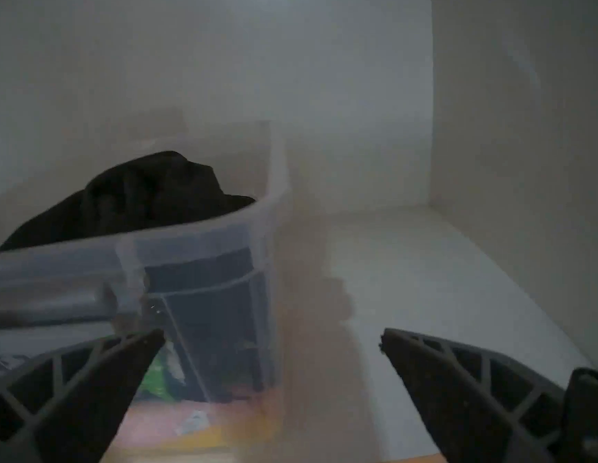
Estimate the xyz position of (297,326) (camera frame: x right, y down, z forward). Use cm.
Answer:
(-0.1, 12.0, 42.1)

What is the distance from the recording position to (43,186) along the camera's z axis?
357mm

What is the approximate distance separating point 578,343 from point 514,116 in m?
0.287

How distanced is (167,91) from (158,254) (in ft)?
1.805

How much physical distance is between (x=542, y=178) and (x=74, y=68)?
768 millimetres

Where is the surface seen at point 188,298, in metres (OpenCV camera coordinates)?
(-0.058, 0.035, 0.172)

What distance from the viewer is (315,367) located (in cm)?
36.0

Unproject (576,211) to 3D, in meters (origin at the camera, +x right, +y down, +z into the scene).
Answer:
(0.299, -0.022, 0.333)

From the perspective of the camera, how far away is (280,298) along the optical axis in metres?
0.477

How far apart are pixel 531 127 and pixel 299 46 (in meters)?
0.395

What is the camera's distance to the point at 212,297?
17.5 cm

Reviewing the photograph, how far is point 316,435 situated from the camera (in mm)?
289

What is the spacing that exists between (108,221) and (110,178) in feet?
0.204

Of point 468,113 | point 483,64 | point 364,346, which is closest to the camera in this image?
point 364,346

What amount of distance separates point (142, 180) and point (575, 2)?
441 millimetres

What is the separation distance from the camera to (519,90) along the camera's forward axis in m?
0.394

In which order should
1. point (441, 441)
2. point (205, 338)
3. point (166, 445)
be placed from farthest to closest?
point (166, 445), point (205, 338), point (441, 441)

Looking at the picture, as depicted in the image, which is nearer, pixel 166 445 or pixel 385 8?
pixel 166 445

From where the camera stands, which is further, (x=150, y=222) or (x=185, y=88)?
(x=185, y=88)

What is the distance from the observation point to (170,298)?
0.556 feet

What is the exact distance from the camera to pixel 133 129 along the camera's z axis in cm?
61.5

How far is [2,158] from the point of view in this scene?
2.000 ft

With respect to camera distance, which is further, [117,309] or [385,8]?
[385,8]
